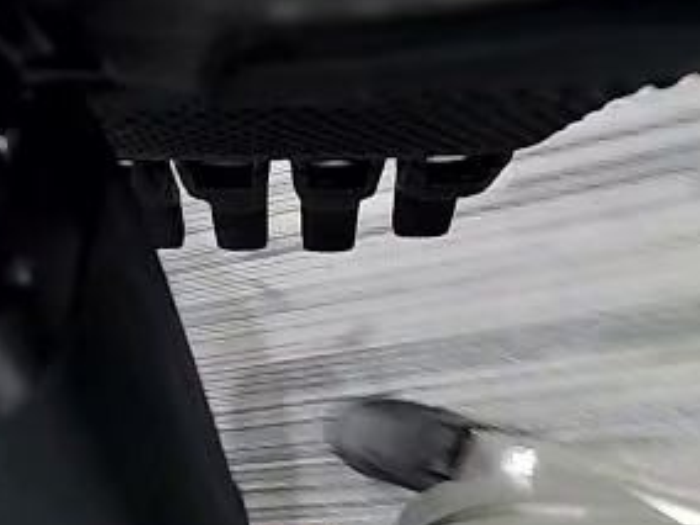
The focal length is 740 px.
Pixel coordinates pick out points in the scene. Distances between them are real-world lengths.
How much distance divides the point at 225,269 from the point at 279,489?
22.9 cm

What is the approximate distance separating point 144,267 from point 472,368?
0.608 m

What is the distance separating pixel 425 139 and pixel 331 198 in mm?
33

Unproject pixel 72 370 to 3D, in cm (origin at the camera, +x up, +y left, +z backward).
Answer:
(-0.9, 2.3, -5.8)

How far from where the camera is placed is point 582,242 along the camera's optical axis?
67.5 cm

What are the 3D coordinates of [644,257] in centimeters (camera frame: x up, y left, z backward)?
(0.1, -24.5, -66.0)

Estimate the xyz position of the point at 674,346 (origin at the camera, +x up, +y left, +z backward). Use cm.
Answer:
(-7.1, -26.3, -63.1)

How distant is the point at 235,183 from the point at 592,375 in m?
0.571

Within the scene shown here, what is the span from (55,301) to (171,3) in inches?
0.98

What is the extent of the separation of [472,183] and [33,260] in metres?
0.071

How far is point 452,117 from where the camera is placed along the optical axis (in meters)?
0.083

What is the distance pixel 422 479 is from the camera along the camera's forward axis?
2.021 ft

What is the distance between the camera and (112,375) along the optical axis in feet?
0.201

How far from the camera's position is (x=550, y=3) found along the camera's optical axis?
0.216 ft

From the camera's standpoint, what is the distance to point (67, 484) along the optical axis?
0.060 meters

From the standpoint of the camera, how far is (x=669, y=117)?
69.7cm

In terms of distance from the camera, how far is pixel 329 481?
650 mm

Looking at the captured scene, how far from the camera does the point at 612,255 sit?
2.186 ft
